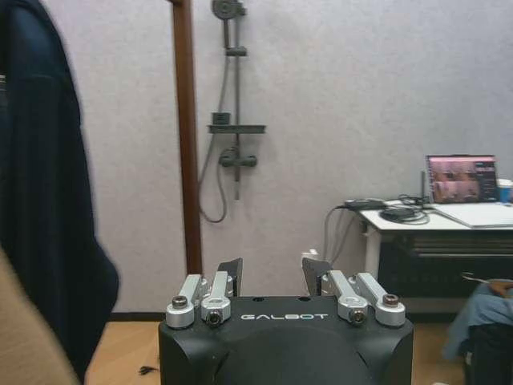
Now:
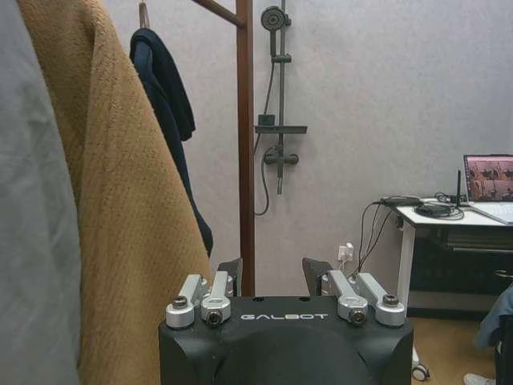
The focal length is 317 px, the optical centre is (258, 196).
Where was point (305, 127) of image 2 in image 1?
[263, 127]
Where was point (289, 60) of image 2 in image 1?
[245, 53]
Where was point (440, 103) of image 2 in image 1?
[402, 101]
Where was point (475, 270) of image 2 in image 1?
[440, 274]
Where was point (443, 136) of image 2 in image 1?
[406, 136]
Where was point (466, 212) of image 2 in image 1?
[430, 216]
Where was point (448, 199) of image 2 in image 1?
[412, 201]
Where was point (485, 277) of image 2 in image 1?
[449, 280]
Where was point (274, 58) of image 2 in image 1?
[228, 51]
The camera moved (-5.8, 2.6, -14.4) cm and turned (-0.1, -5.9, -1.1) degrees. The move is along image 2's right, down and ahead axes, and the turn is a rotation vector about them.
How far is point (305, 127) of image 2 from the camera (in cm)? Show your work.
Match in image 1: (263, 127)
Lens distortion: small
Corrected for the turn = (263, 127) rotated by (0.1, 5.9, 1.1) degrees = (297, 126)
Parallax in x = 297 − 305 = -8 px, too small to triangulate
Depth by eye ≈ 170.7 cm
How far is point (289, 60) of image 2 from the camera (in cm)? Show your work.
Match in image 1: (245, 53)
Lens distortion: small
Corrected for the turn = (245, 53) rotated by (0.1, 5.9, 1.1) degrees = (280, 52)
Parallax in x = 280 − 289 = -9 px, too small to triangulate
Depth by eye ≈ 166.5 cm
